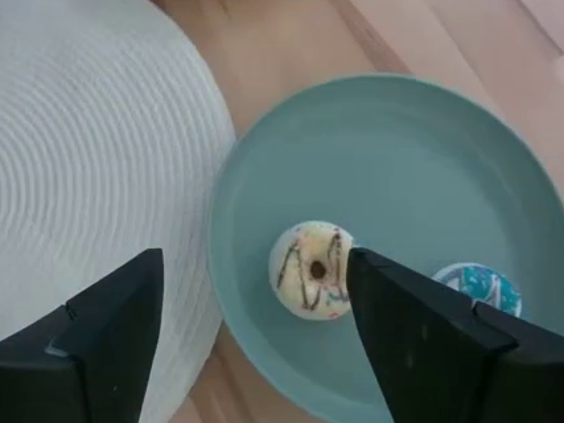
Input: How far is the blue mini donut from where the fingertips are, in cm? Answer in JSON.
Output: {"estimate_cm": 14.6}
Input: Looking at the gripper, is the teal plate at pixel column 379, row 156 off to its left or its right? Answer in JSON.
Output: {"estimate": "right"}
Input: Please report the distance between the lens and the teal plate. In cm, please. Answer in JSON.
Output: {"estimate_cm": 24.1}
